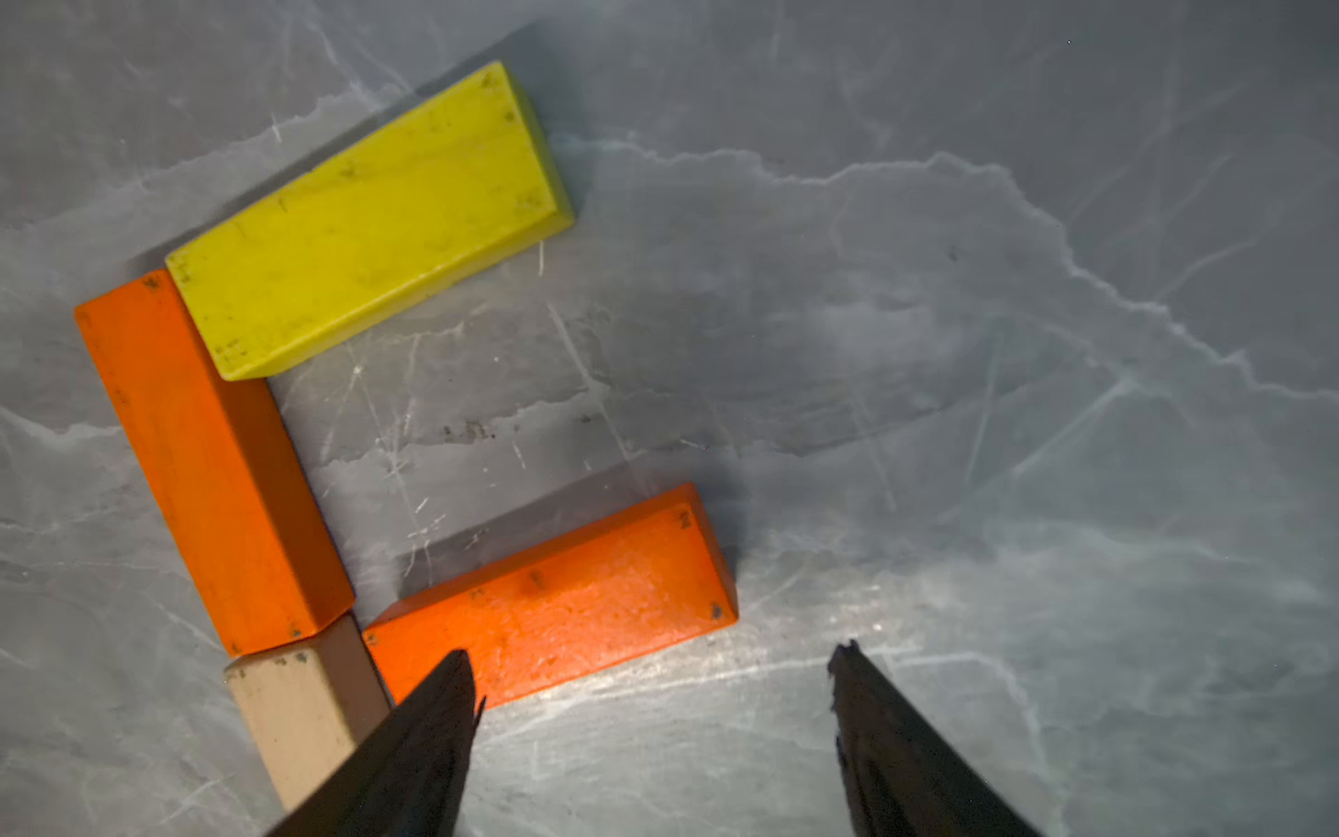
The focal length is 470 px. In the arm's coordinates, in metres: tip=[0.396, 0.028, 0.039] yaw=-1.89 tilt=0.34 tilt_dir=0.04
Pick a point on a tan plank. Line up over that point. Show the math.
Tan plank: pixel (305, 703)
Going straight down, the gripper lands at: (665, 636)
Offset right in the image ≈ -0.095 m
Offset up in the image ≈ -0.026 m
Image right, in the arm's axes = (cos(yaw), sin(yaw)) = (cos(-1.89), sin(-1.89)) = (-0.314, -0.949)
Image up, in the arm's axes = (-sin(yaw), cos(yaw)) = (0.949, -0.314)
Move = offset right × image right + offset up × image up = -0.095 × (-0.314, -0.949) + (-0.026) × (0.949, -0.314) = (0.005, 0.098) m
New position = tip + move = (0.396, 0.028) + (0.005, 0.098) = (0.401, 0.126) m
Length of the move = √(0.005² + 0.098²) = 0.098 m
Lined up before moving (within 0.02 m)? 0.098 ≥ 0.02, so no
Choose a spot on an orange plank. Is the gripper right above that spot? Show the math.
Orange plank: pixel (565, 587)
Going straight down, the gripper lands at: (665, 636)
Offset right in the image ≈ -0.024 m
Offset up in the image ≈ 0.010 m
Image right, in the arm's axes = (cos(yaw), sin(yaw)) = (cos(-1.89), sin(-1.89)) = (-0.314, -0.949)
Image up, in the arm's axes = (-sin(yaw), cos(yaw)) = (0.949, -0.314)
Move = offset right × image right + offset up × image up = -0.024 × (-0.314, -0.949) + 0.010 × (0.949, -0.314) = (0.017, 0.020) m
New position = tip + move = (0.396, 0.028) + (0.017, 0.020) = (0.413, 0.048) m
Length of the move = √(0.017² + 0.020²) = 0.026 m
Lined up (within 0.02 m)? 0.026 ≥ 0.02, so no
